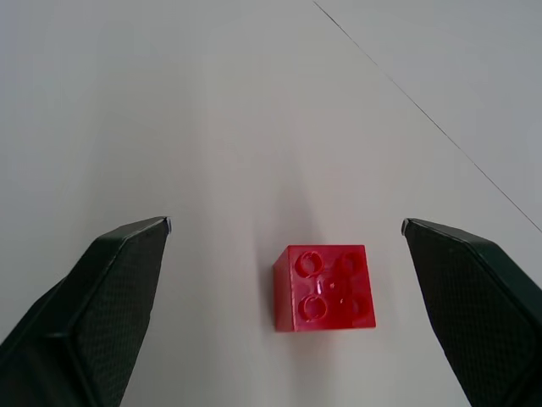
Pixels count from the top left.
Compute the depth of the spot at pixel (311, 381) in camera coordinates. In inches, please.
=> 5.3 in
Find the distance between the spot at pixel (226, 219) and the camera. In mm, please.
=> 158 mm
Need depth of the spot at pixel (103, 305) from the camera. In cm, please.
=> 6.1 cm
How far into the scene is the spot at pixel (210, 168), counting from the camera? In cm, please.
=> 16.9 cm
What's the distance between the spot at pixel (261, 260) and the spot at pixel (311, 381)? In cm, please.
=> 5.3 cm
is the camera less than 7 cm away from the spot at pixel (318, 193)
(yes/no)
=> no
